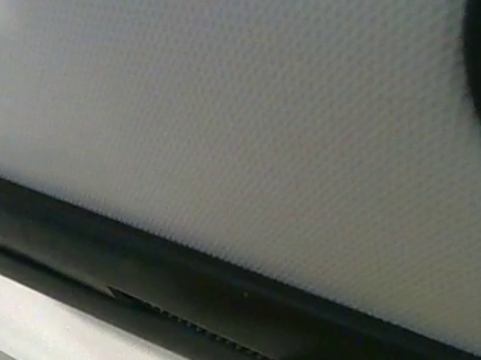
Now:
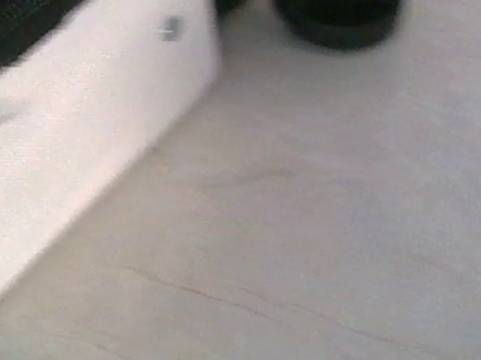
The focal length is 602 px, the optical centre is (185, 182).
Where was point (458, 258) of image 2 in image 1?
out of view
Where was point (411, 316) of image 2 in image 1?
out of view
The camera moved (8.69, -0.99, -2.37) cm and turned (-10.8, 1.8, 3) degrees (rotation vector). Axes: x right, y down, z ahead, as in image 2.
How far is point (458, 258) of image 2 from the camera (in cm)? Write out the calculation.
Same point in image 1: out of view, so can't triangulate
Estimated depth ≈ 21.1 cm
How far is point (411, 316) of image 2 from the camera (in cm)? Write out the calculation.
Same point in image 1: out of view, so can't triangulate
Estimated depth ≈ 20.1 cm
